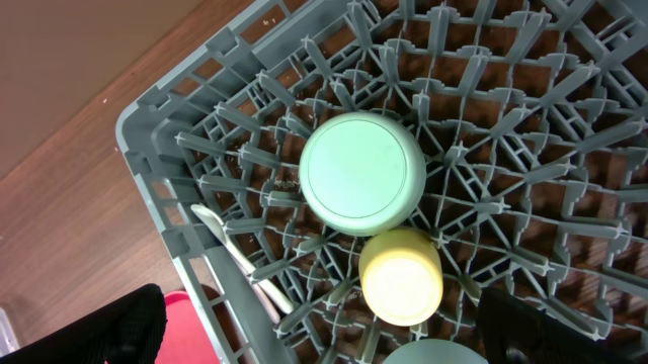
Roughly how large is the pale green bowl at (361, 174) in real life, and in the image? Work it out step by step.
Real span ≈ 10.8 cm
Edges: (299, 174), (425, 174)
Span in pixels = 425 - 299 = 126 px
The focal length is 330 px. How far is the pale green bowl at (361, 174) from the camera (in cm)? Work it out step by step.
Depth = focal length × real span / span in pixels = 330 × 10.8 / 126 = 28.3 cm
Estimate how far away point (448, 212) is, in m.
0.331
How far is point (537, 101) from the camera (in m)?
0.313
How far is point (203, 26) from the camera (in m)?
0.446
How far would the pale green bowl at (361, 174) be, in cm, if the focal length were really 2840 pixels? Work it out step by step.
Depth = focal length × real span / span in pixels = 2840 × 10.8 / 126 = 243.4 cm
